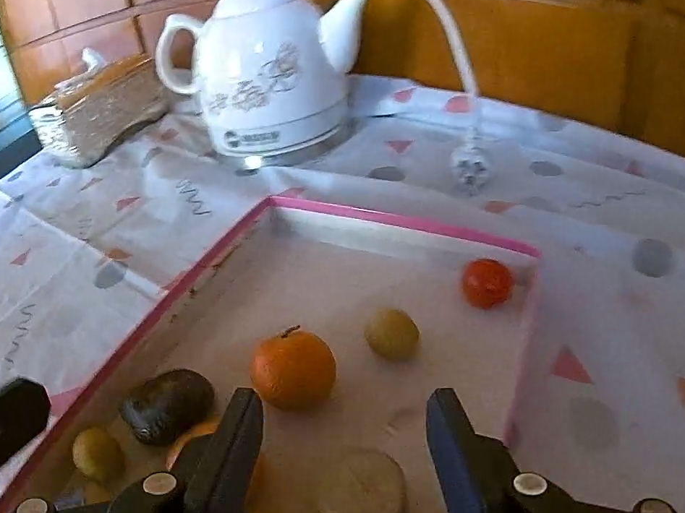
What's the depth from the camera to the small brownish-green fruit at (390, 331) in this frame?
22.0 cm
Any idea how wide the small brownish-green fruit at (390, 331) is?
2.9 cm
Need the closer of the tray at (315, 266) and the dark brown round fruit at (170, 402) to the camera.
the dark brown round fruit
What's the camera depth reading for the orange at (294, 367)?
19.0 cm
